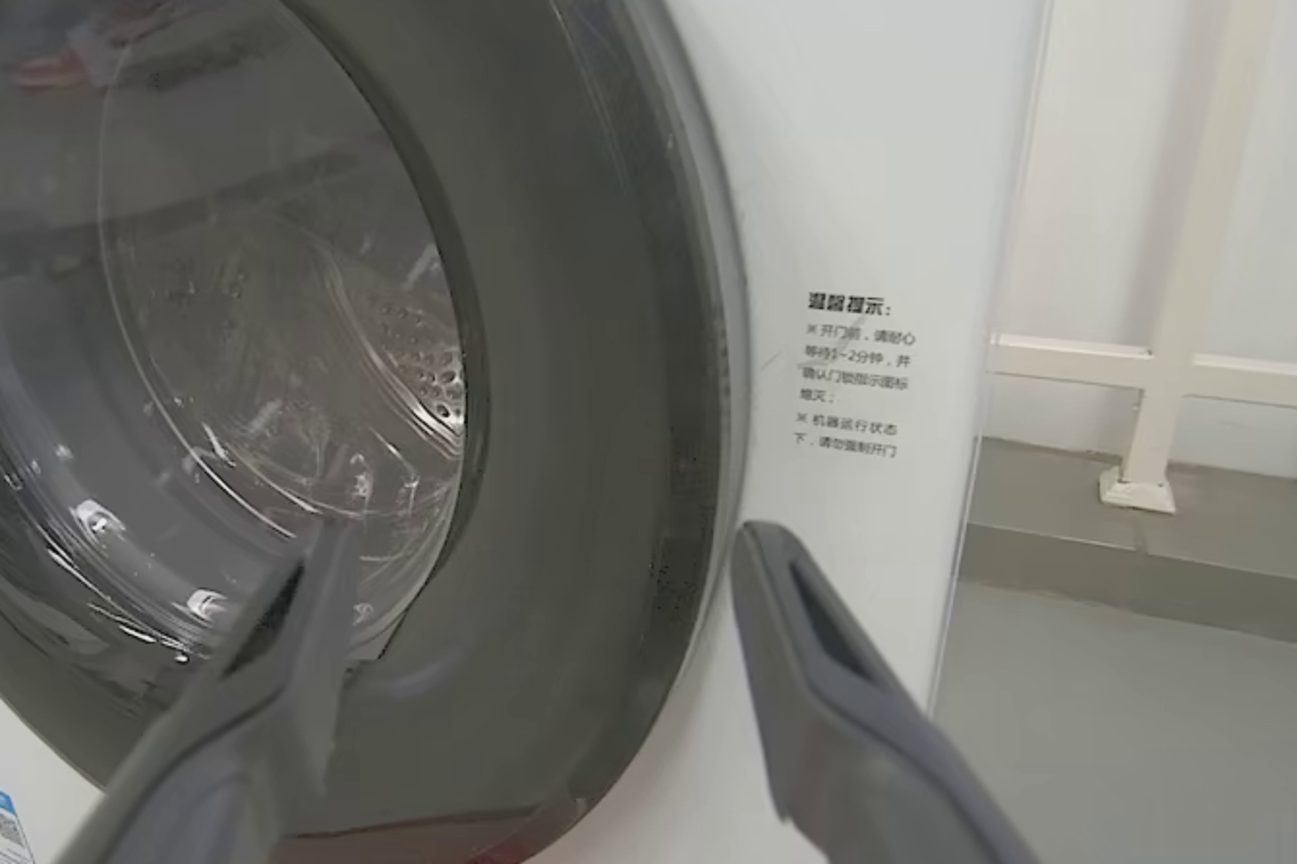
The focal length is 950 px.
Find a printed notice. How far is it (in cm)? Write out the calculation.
Position in the image: (863, 350)
Opposite edges: (848, 454), (865, 297)
Apparent size = sqrt((865 - 848)^2 + (454 - 297)^2) = 158 px
Physical size ≈ 4.6 cm
Distance = focal length * physical size / apparent size = 950 * 4.6 / 158 = 27.7 cm
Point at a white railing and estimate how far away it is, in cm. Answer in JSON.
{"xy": [1162, 370], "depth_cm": 103.8}
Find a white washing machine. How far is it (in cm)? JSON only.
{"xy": [389, 60], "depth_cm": 27.0}
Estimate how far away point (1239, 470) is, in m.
1.155
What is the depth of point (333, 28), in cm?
28.0
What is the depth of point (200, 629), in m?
0.467
